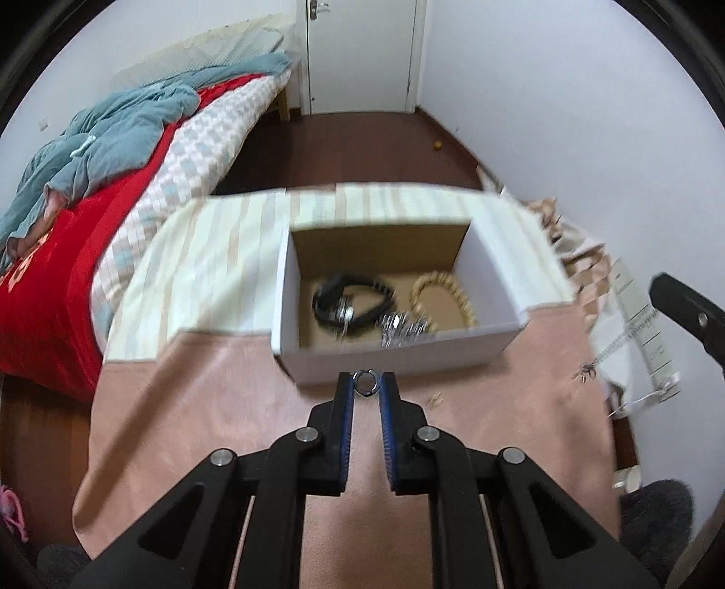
**Question:** In this image, which is closer: the striped cloth near [218, 254] or the small earring near [436, 399]?
(a) the small earring (b) the striped cloth
**Answer:** (a)

**Question:** Give me the depth of the open white cardboard box near [399, 356].
(a) 36.7 centimetres (b) 18.8 centimetres (c) 71.4 centimetres
**Answer:** (b)

**Question:** Any idea how far the pink cloth near [218, 399] is from the striped cloth near [218, 254]?
(a) 9.4 centimetres (b) 5.0 centimetres (c) 33.4 centimetres (d) 17.7 centimetres
**Answer:** (d)

